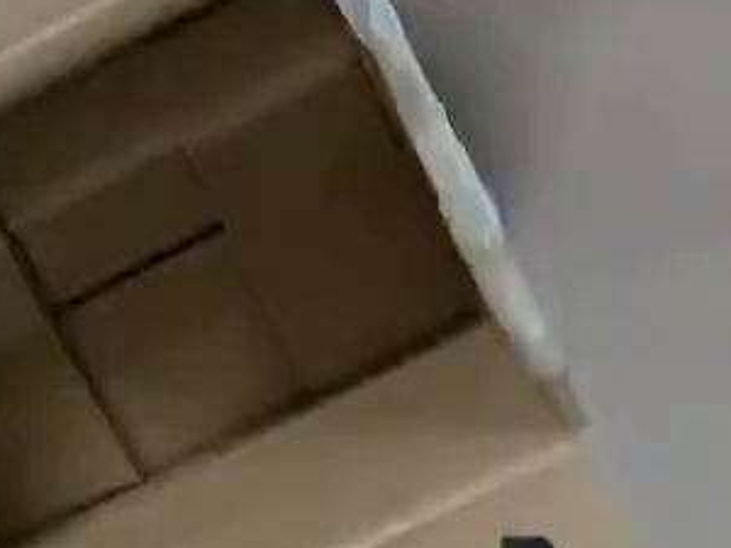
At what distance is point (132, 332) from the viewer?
0.548 m

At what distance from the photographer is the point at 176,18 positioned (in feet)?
1.669

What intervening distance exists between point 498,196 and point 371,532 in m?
0.233

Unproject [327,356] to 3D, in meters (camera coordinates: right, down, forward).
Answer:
(-0.023, 0.048, 0.559)

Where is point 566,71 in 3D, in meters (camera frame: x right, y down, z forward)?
(0.111, -0.114, 0.533)

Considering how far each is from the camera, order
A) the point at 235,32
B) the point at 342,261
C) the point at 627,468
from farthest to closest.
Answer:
the point at 627,468 > the point at 342,261 > the point at 235,32

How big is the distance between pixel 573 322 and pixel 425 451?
0.174m

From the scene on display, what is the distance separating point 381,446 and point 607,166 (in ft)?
0.697

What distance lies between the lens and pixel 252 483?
48.9cm

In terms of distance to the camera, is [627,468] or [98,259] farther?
[627,468]

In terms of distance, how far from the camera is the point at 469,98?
532 mm

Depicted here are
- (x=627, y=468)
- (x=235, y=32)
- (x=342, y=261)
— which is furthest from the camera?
(x=627, y=468)

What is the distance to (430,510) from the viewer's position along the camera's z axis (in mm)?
376

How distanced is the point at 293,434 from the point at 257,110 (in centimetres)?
18.3

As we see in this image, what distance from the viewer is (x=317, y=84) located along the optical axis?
524mm

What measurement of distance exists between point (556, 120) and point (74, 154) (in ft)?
0.899

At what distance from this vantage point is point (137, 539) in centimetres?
48.7

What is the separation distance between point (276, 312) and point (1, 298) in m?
0.162

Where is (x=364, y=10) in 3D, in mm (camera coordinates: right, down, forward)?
(-1, -92, 326)

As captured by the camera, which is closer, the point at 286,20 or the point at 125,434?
the point at 286,20

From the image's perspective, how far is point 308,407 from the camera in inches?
22.10

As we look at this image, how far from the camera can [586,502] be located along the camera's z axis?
0.370 metres

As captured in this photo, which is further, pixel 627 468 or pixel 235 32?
pixel 627 468
